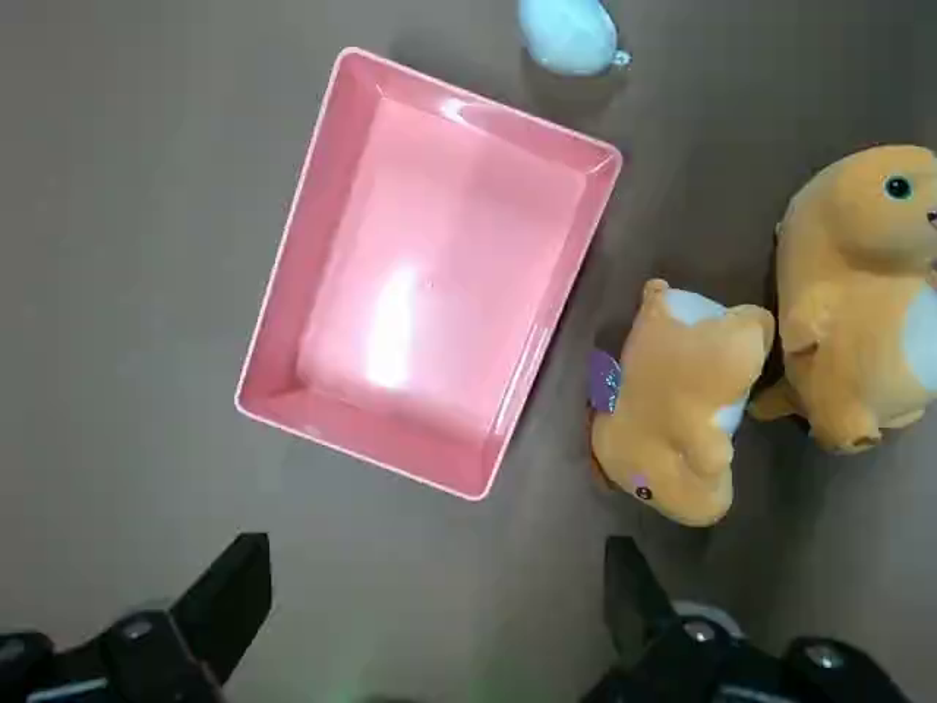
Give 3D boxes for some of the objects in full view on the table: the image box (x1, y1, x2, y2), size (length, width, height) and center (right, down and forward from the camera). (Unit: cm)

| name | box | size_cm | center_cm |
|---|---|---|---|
| yellow plush toy | [590, 280, 774, 526] | [20.2, 12.0, 13.6] | [17.4, 4.4, 50.9] |
| pink plastic tray | [236, 48, 622, 499] | [32.3, 24.5, 8.8] | [-3.9, -6.1, 52.7] |

